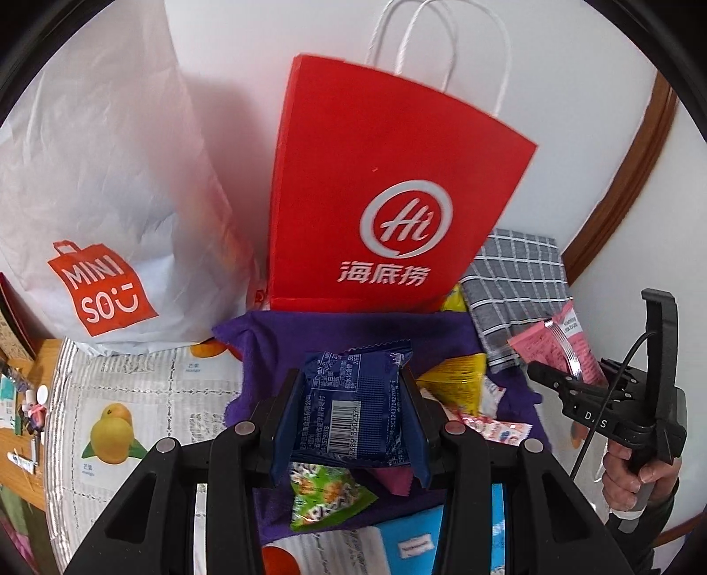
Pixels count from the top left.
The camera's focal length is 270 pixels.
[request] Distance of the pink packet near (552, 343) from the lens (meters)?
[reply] 0.195 meters.
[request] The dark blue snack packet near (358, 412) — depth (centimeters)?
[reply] 9.9 centimeters.
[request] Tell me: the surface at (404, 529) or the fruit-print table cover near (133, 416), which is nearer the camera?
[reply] The surface at (404, 529).
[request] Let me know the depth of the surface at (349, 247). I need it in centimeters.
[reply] 23.8 centimeters.
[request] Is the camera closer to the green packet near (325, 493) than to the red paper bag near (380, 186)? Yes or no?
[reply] Yes.
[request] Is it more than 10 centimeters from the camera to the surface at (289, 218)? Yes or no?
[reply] Yes.
